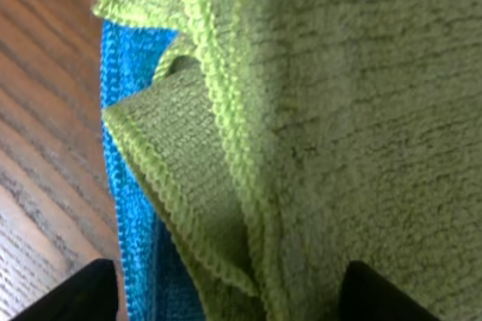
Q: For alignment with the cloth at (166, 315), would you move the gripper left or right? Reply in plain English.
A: In the photo, the cloth at (166, 315) is found to the left of the gripper.
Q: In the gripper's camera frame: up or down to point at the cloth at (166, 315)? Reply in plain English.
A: Per the wrist feed, pointing the jaws at the cloth at (166, 315) needs a move down.
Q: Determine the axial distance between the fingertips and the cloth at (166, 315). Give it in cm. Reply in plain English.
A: Along the gripper's pointing direction, the cloth at (166, 315) lies ahead of the fingertips by 0.9 cm.
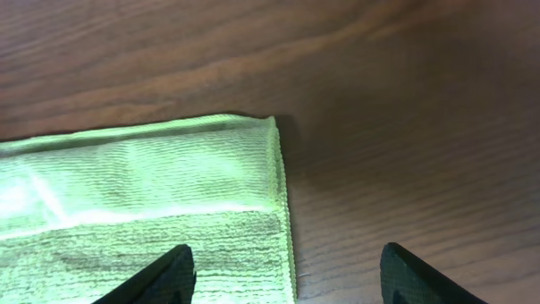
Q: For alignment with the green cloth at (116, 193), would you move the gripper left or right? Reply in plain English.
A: In the photo, the green cloth is found to the left of the gripper.
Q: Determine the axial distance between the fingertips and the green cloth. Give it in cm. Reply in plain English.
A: Along the gripper's pointing direction, the green cloth lies ahead of the fingertips by 8.6 cm.
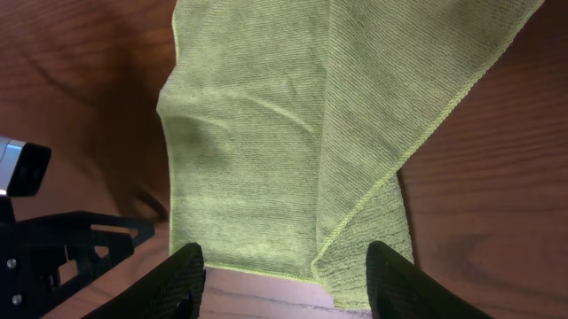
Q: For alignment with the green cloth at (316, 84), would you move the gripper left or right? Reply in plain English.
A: In the photo, the green cloth is found to the right of the gripper.
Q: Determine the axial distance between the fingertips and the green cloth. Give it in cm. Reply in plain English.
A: Along the gripper's pointing direction, the green cloth lies ahead of the fingertips by 15.4 cm.
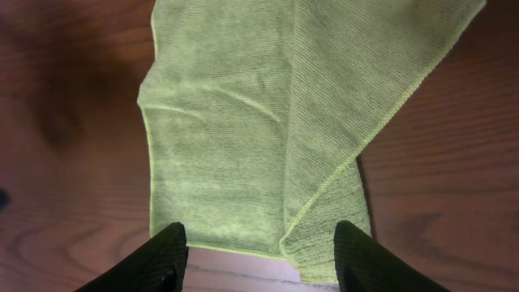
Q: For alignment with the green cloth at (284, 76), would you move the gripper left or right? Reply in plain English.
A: In the photo, the green cloth is found to the right of the gripper.
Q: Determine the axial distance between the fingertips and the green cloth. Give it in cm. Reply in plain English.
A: Along the gripper's pointing direction, the green cloth lies ahead of the fingertips by 15.8 cm.
